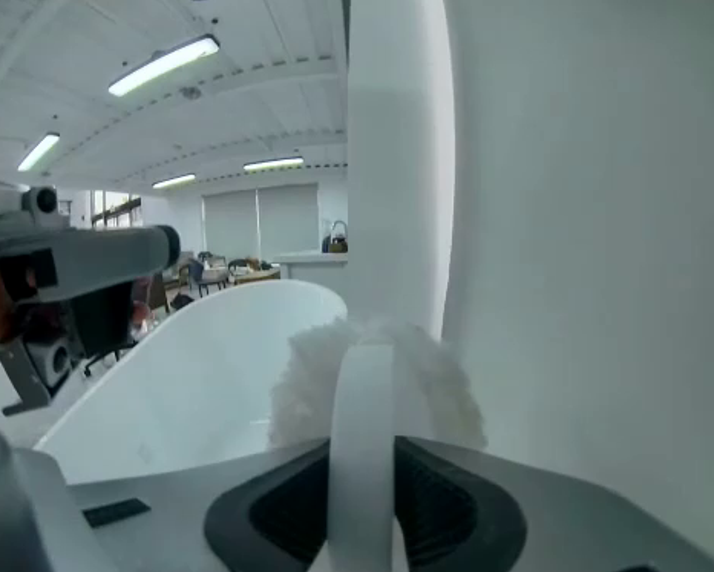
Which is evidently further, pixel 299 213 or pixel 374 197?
pixel 299 213

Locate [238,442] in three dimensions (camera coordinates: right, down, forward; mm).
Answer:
(-484, 606, 738)

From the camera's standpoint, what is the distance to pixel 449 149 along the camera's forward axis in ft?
1.154

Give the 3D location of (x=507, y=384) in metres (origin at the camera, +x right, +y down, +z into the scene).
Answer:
(0.157, 0.099, 0.198)

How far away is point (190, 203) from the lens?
5.935 meters

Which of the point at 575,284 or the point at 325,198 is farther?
the point at 325,198

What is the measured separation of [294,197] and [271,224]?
0.976m

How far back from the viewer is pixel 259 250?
6.333 m

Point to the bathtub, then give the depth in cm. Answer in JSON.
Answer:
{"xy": [173, 381], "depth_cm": 69.8}

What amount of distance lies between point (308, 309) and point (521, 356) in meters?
0.829

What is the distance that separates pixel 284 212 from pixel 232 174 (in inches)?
70.55

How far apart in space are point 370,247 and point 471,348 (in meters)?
0.231

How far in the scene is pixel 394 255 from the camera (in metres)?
0.395

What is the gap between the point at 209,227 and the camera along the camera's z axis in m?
6.157

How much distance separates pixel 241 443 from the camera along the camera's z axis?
733 millimetres

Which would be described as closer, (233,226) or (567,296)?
(567,296)

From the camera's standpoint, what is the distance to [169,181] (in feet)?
14.066

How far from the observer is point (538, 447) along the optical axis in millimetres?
136
